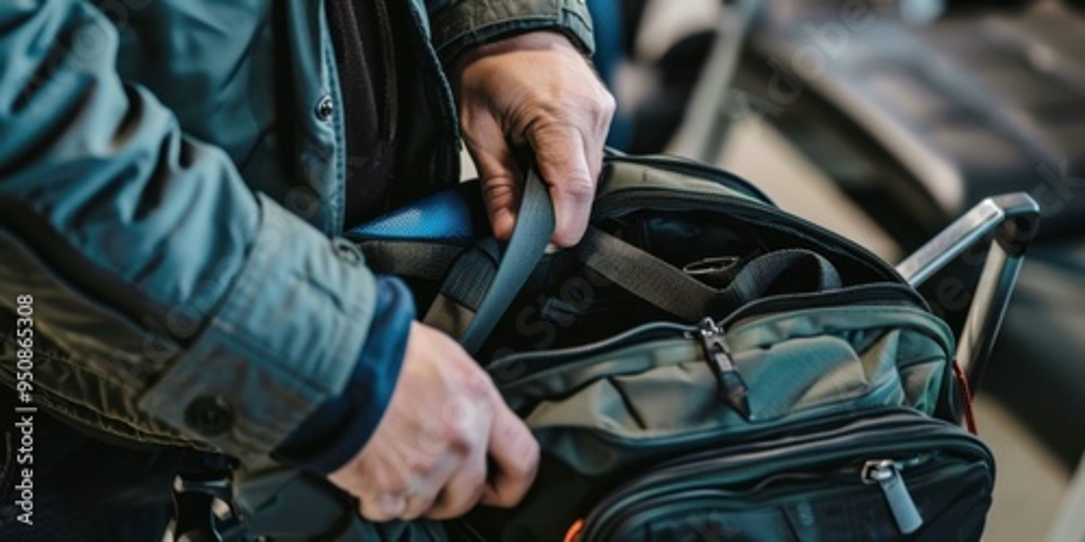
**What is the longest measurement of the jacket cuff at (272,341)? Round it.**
About 13 cm

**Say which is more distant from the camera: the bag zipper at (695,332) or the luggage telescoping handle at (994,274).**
The luggage telescoping handle

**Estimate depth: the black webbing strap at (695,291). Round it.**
About 118 cm

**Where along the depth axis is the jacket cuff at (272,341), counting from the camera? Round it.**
About 98 cm

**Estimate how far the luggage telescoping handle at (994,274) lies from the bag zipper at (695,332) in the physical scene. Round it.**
About 31 cm

